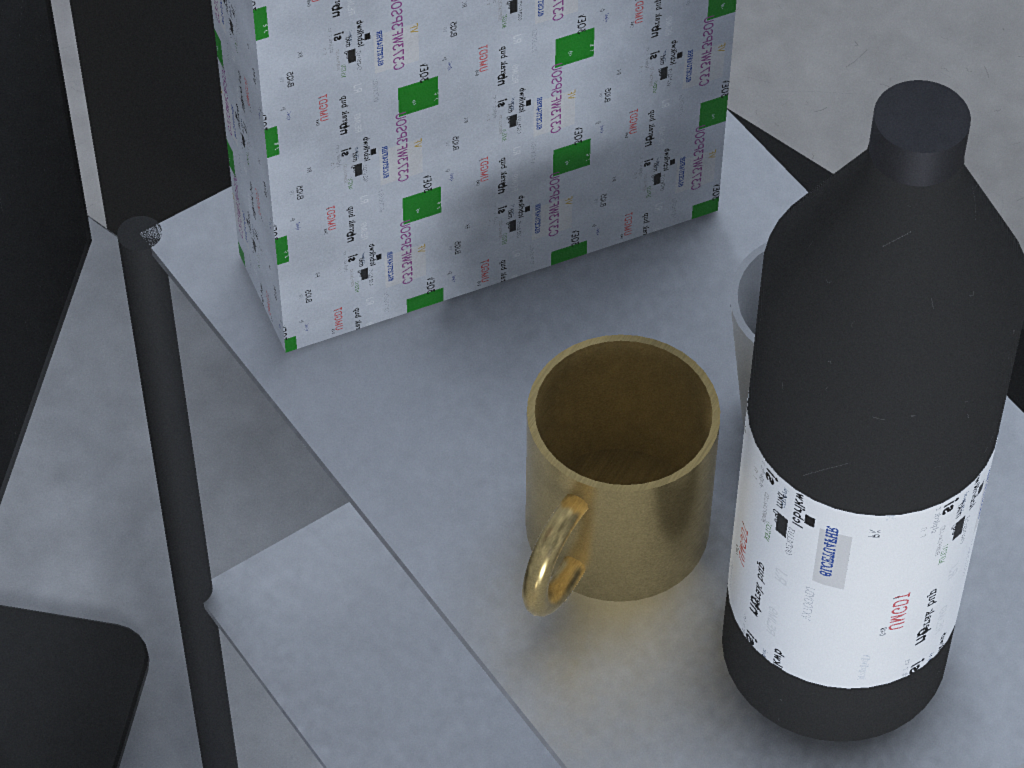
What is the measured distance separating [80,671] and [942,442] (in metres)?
0.93

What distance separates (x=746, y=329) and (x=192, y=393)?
849 mm

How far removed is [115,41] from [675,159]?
80.0cm

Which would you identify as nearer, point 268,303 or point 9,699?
point 268,303

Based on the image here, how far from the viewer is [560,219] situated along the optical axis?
128.4cm

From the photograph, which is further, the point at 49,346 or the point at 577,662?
the point at 49,346

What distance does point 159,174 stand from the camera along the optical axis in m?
2.08

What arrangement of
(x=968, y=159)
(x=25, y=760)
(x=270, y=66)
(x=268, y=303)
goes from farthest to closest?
(x=968, y=159) > (x=25, y=760) > (x=268, y=303) > (x=270, y=66)

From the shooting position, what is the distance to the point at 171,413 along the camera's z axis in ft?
4.62

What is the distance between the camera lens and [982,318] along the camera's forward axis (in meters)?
0.98

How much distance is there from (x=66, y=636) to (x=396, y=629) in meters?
0.39

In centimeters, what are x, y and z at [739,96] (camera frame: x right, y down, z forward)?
(24.0, -30.3, 322.6)

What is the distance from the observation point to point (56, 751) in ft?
5.94

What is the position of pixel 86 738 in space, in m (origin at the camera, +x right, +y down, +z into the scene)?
(-0.253, 0.211, 1.817)

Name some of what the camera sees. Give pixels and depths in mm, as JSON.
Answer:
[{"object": "mug", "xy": [618, 439], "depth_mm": 1240}]

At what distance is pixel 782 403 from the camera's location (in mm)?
1025

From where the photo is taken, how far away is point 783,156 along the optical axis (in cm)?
159.8

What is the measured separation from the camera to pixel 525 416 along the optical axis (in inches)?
49.62
